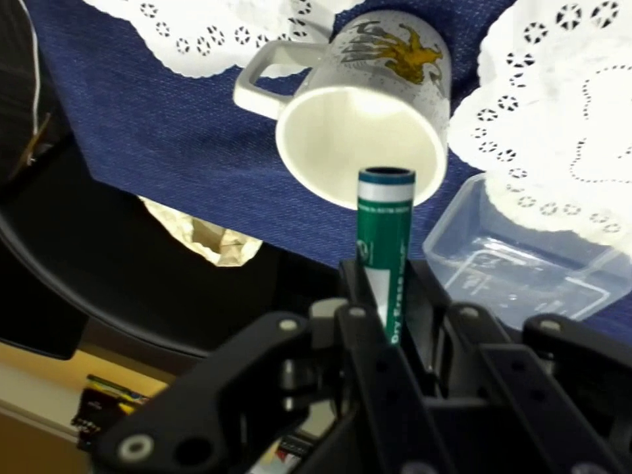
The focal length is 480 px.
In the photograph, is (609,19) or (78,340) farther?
(78,340)

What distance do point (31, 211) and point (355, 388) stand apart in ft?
2.266

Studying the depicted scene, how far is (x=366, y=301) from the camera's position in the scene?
0.137m

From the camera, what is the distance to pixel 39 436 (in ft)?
6.950

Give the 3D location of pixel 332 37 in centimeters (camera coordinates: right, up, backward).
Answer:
(1.0, 12.7, -30.9)

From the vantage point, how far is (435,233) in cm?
42.7

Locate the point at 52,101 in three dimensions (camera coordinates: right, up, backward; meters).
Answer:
(-0.889, 0.460, -1.601)

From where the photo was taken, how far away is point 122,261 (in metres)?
0.754

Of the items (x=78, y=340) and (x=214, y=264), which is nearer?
(x=214, y=264)

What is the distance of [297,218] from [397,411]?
16.22 inches

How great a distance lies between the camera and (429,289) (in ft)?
0.472

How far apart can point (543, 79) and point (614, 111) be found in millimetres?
47

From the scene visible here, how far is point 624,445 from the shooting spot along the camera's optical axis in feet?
0.344

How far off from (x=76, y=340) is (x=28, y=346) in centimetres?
14.2

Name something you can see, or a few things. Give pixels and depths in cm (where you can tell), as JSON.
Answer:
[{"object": "white cup", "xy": [367, 115], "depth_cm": 32.6}, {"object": "clear container", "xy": [528, 269]}]

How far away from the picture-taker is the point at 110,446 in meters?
0.080

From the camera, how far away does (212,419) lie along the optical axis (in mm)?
89

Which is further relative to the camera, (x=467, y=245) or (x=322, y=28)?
(x=467, y=245)
